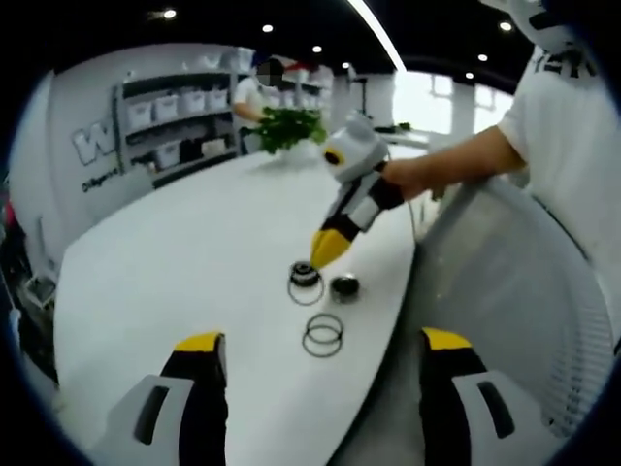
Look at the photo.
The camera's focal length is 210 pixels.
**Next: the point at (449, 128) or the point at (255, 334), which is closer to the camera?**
the point at (255, 334)

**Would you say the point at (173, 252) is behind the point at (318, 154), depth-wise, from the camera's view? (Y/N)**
N

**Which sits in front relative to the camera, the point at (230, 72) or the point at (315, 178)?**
the point at (315, 178)

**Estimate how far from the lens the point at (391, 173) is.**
roughly 238 mm

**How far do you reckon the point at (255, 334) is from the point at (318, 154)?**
roughly 1143 mm

